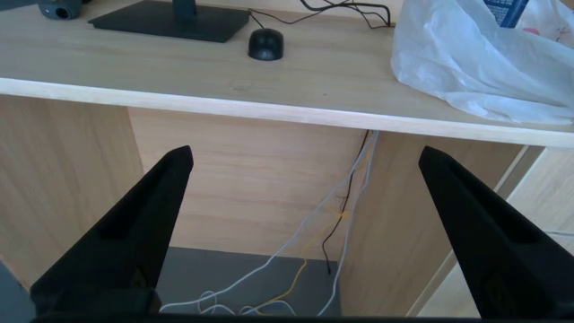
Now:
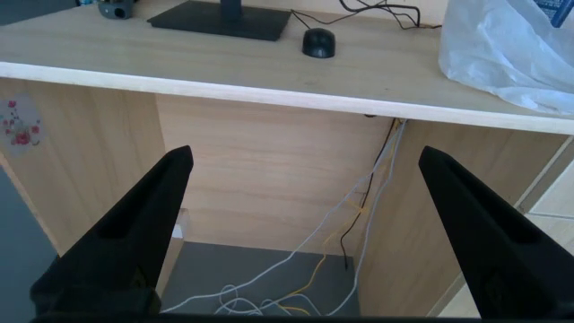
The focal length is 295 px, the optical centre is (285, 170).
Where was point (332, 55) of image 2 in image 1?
[279, 57]
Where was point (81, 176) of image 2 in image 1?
[33, 184]
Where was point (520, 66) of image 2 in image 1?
[468, 69]
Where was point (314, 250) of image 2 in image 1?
[294, 255]
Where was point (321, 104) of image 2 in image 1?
[248, 112]
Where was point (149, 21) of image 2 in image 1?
[91, 21]
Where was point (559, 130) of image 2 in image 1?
[509, 139]
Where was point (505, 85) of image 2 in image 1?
[455, 90]
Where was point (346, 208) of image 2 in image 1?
[326, 212]
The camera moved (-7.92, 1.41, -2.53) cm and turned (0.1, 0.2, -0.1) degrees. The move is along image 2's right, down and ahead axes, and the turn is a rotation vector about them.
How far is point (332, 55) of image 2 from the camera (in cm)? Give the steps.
Same point in image 1: (279, 57)
Lens distortion: small
With the camera's turn undone = (279, 57) rotated by (-0.1, -0.2, 0.1) degrees = (278, 58)
Disparity in x = 278 - 332 = -54 px
Pixels from centre = 278 - 285 = -7 px
Depth = (focal length * move right - pixels from centre * move ahead) / disparity = (295 * (-7.92) - (-7) * (-2.53)) / (-54) = (-2336.4 - 17.71) / (-54) = -2354.11 / (-54) = 43.6 cm
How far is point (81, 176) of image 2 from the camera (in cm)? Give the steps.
Same point in image 1: (33, 184)
Lens distortion: small
With the camera's turn undone = (33, 184) rotated by (-0.1, -0.2, 0.1) degrees = (31, 184)
Disparity in x = 31 - 81 = -50 px
Pixels from centre = 31 - 285 = -254 px
Depth = (focal length * move right - pixels from centre * move ahead) / disparity = (295 * (-7.92) - (-254) * (-2.53)) / (-50) = (-2336.4 - 642.62) / (-50) = -2979.02 / (-50) = 59.6 cm
